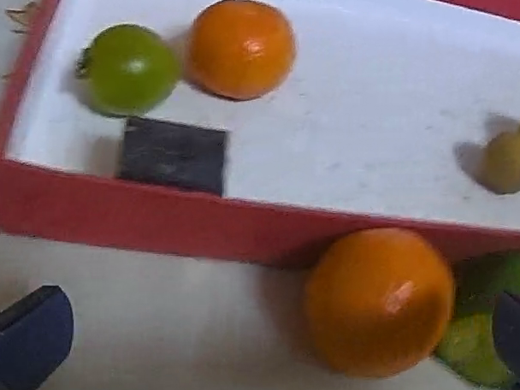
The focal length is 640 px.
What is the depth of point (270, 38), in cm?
25.1
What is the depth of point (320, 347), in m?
0.17
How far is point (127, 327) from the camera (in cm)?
17.3
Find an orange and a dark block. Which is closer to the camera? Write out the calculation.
Orange: pixel (380, 291), depth ≈ 16.3 cm
Dark block: pixel (162, 152), depth ≈ 18.4 cm
Comparison: 16.3 < 18.4
Answer: orange
